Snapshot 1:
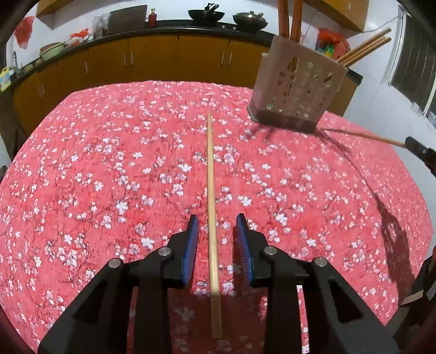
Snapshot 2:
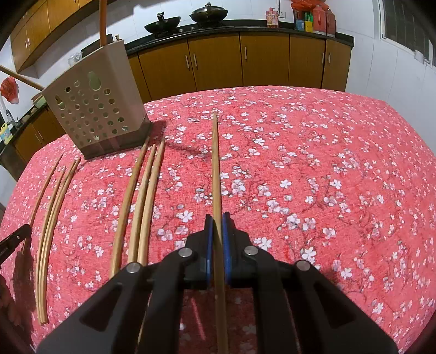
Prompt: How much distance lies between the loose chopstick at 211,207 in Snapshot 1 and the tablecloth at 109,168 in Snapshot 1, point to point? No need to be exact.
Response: approx 5 inches

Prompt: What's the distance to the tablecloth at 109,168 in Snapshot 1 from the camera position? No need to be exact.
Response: Approximately 6 inches.

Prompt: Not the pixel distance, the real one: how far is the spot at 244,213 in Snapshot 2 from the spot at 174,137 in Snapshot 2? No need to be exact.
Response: They're about 5 inches apart.

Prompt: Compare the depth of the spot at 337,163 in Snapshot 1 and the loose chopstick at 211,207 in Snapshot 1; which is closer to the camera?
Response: The loose chopstick at 211,207 in Snapshot 1 is nearer the lens.

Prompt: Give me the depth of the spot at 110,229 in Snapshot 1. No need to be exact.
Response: 5 inches, roughly.

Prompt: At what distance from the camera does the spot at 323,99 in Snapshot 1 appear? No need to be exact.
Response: Maybe 9 inches.

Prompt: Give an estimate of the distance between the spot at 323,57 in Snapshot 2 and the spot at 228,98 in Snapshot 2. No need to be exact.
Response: Around 60 inches, point to point.

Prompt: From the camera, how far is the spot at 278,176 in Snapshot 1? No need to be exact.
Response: 7 inches.

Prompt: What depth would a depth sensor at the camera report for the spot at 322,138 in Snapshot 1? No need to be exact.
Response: Roughly 11 inches from the viewpoint.

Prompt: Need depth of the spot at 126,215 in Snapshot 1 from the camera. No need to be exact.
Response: About 5 inches from the camera.

